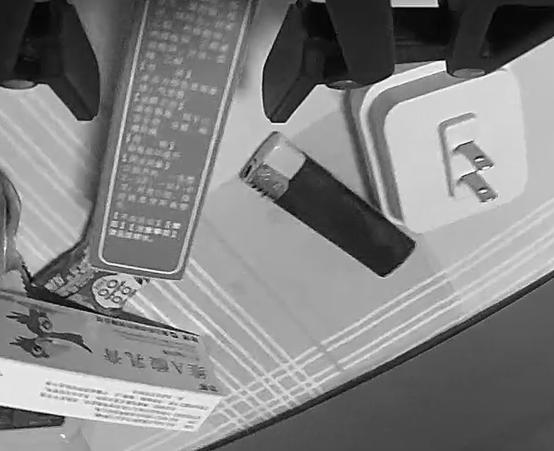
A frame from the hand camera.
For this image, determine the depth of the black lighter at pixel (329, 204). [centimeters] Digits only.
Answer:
23
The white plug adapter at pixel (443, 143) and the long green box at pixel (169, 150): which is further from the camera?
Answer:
white plug adapter
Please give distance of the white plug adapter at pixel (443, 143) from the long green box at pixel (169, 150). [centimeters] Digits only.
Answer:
10
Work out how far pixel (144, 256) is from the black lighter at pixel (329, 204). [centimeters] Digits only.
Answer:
9
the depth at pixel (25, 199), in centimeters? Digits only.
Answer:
21
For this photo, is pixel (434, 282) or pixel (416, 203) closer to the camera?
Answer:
pixel (416, 203)
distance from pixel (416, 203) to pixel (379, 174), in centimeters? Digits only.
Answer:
2
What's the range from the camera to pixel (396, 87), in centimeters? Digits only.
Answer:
19
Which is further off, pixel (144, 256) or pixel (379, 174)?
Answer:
pixel (379, 174)
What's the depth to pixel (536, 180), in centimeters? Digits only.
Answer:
25
